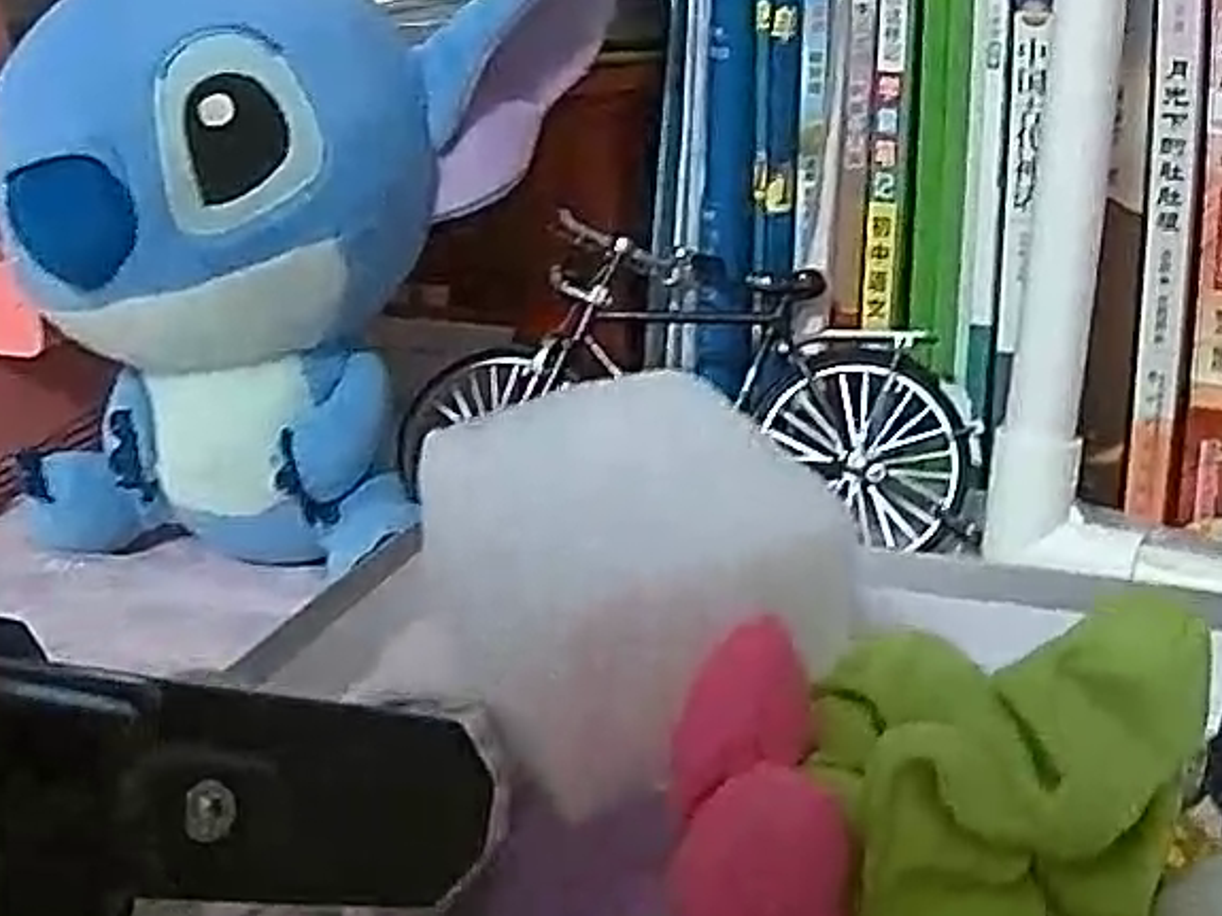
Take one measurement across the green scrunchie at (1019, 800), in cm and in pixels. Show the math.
Actual span ~ 4.5 cm
Edge pixels: (854, 835), (1186, 781)
Span in pixels = sqrt((1186 - 854)**2 + (835 - 781)**2) = 336 px
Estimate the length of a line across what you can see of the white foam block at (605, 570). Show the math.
Actual span ~ 6.6 cm
Edge pixels: (459, 667), (784, 453)
Span in pixels = sqrt((784 - 459)**2 + (667 - 453)**2) = 389 px
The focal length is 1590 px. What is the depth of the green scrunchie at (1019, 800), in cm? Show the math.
Distance = focal length * actual span / span in pixels = 1590 * 4.5 / 336 = 21.3 cm
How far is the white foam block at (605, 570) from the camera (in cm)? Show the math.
Distance = focal length * actual span / span in pixels = 1590 * 6.6 / 389 = 27.0 cm
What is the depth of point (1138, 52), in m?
0.430
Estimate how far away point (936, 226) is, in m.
0.472
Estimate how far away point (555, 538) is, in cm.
26.4
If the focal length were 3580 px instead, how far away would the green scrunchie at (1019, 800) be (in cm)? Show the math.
Distance = focal length * actual span / span in pixels = 3580 * 4.5 / 336 = 47.9 cm
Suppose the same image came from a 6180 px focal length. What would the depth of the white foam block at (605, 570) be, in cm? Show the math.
Distance = focal length * actual span / span in pixels = 6180 * 6.6 / 389 = 104.9 cm
